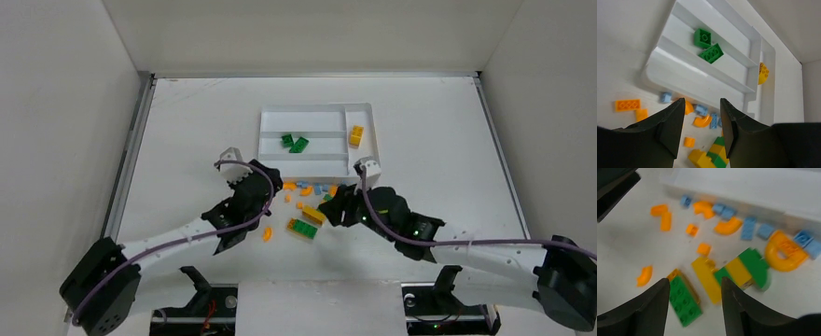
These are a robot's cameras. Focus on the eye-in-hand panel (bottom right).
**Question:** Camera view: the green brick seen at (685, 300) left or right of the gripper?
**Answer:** Left

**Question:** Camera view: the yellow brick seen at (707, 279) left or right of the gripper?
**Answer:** Right

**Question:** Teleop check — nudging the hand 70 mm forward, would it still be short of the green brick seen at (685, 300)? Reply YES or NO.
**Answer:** NO

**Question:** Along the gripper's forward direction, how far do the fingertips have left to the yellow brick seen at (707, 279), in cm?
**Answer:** About 5.3 cm

